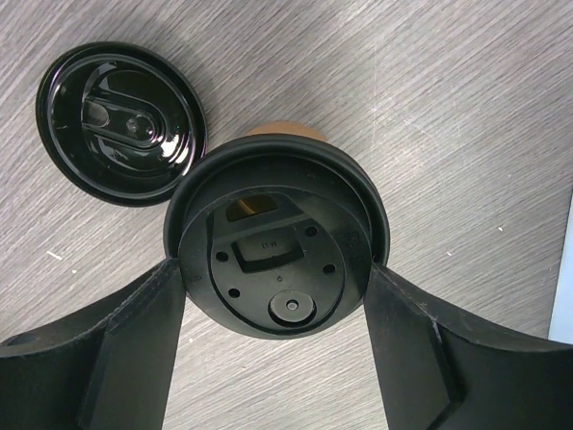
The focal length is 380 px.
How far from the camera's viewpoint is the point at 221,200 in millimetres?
124

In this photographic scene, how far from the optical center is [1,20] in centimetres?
20.2

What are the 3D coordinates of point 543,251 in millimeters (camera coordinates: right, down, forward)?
(168, 24, 246)

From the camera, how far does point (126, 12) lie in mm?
197

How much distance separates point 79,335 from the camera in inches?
2.87

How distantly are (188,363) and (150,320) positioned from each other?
23.1 cm

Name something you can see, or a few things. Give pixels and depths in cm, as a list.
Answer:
- loose lid [119, 122]: 21.5 cm
- takeout coffee [276, 249]: 13.8 cm

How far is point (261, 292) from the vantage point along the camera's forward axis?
0.14m

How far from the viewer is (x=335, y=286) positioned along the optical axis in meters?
0.14

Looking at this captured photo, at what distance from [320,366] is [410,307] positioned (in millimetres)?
231

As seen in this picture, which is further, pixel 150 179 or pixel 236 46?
pixel 150 179

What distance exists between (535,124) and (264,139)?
0.553 ft

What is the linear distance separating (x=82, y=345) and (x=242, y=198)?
69 millimetres

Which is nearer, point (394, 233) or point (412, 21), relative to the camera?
point (412, 21)

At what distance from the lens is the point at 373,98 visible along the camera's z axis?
21.0cm

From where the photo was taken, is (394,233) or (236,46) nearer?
(236,46)

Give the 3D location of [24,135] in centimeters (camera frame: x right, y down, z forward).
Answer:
(-16.1, -4.9, 23.0)

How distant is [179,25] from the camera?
19.8 cm
